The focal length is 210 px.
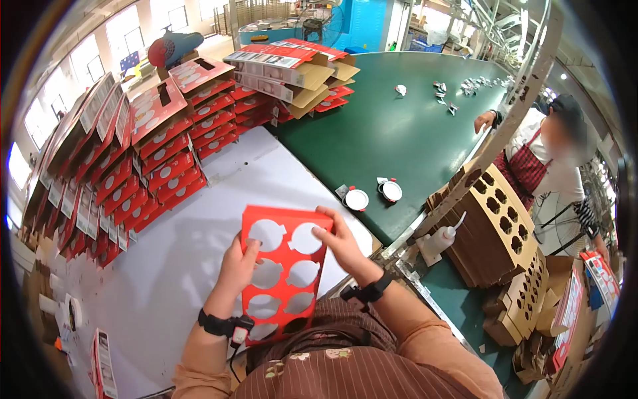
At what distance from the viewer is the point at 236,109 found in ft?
2.169

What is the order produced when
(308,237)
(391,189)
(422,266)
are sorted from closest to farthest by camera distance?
(308,237) < (422,266) < (391,189)

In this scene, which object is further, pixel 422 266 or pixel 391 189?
pixel 391 189

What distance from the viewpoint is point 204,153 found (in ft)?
2.338

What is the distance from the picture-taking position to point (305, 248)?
392 millimetres

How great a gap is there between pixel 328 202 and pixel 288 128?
1.333 ft

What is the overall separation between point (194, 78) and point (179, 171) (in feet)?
1.023

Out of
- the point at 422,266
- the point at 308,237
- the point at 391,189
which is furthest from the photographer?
the point at 391,189

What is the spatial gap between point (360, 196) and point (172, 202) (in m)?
0.660

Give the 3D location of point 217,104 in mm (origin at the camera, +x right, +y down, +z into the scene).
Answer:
(-350, -346, 576)

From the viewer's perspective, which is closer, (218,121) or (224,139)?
(218,121)

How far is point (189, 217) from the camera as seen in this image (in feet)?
2.021

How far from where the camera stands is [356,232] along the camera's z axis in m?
0.621

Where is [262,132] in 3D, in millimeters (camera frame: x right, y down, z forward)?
(-252, -316, 827)

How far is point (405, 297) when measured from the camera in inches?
13.32

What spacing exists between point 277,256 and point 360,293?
0.594 feet

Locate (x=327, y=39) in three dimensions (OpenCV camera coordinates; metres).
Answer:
(0.084, -1.794, 1.674)

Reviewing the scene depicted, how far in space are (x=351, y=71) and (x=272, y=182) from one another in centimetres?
59.0

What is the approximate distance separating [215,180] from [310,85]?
497 millimetres

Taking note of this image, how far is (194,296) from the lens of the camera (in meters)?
0.486

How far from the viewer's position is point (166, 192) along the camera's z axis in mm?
565

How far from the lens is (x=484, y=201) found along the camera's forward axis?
1.514ft

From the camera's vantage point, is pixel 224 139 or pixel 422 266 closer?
pixel 422 266
